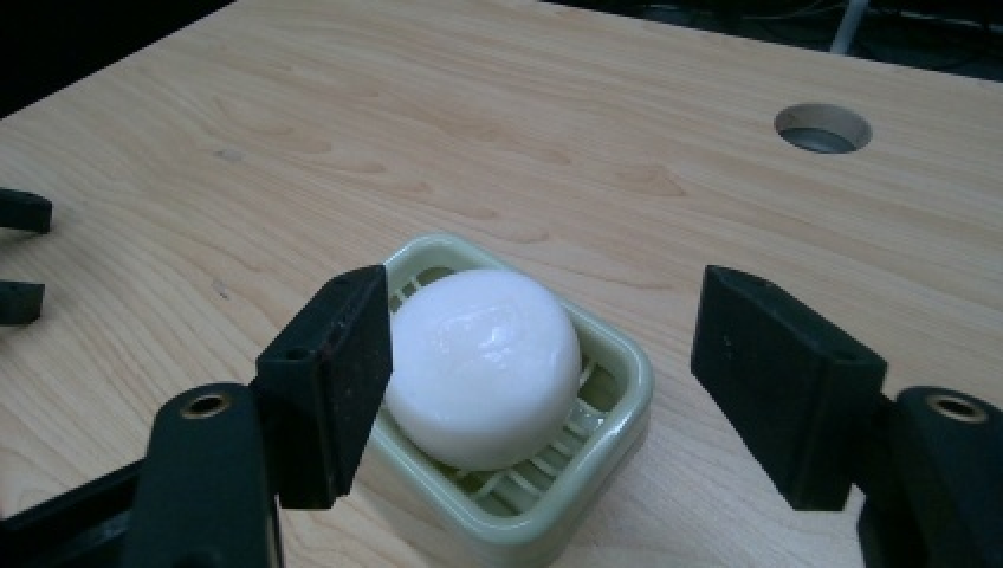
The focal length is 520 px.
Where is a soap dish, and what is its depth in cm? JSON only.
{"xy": [509, 510], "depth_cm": 15.8}
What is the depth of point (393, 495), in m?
0.188
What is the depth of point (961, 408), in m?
0.065
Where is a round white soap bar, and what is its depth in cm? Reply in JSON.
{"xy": [481, 389], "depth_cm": 15.4}
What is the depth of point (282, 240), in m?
0.286
